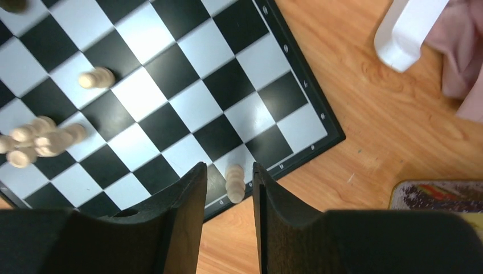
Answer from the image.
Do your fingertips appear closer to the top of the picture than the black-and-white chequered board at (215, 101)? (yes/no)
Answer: no
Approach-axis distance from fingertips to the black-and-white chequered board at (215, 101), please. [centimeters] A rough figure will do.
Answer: 7 cm
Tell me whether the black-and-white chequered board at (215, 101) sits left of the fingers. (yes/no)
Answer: yes
